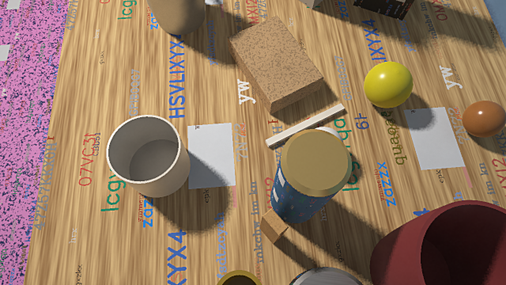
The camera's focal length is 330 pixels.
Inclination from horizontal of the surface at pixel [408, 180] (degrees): 0
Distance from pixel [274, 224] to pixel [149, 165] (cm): 17.3
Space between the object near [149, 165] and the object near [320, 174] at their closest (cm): 9.5
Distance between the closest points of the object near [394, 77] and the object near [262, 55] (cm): 4.9
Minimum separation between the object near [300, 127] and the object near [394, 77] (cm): 2.9
